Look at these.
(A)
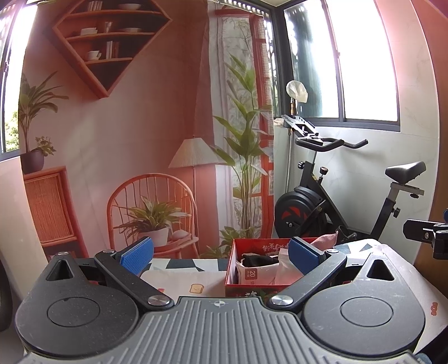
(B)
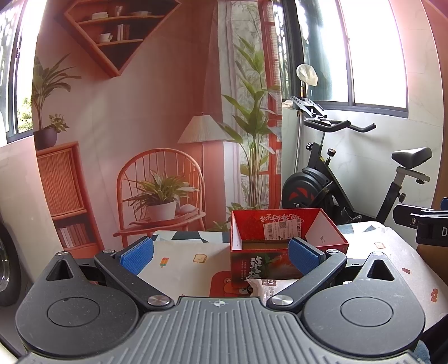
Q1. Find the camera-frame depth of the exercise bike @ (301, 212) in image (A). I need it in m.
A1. approximately 1.408m

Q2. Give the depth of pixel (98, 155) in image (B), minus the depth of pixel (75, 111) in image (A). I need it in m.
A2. 0.132m

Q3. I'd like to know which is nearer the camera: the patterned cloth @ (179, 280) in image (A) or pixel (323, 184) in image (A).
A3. the patterned cloth @ (179, 280) in image (A)

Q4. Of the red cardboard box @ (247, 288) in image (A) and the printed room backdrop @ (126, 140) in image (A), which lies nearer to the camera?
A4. the red cardboard box

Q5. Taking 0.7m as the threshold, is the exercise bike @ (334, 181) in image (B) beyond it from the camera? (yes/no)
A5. yes

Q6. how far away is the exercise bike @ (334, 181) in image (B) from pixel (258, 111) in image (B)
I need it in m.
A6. approximately 0.662m

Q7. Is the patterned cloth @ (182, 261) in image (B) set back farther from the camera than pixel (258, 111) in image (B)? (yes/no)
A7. no

